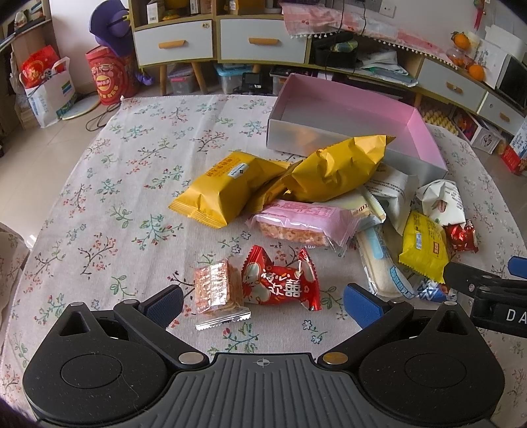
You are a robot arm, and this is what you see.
1. Can you estimate how long the pink snack bar near (313, 225) is in mm?
About 91 millimeters.
2. Before I do anything, I need to know how wide the pink snack bar near (313, 225) is. Measure in mm.
About 34 millimeters.
3. Which object has the greater depth, the pink box near (315, 113) or the white packet near (394, 188)?
The pink box.
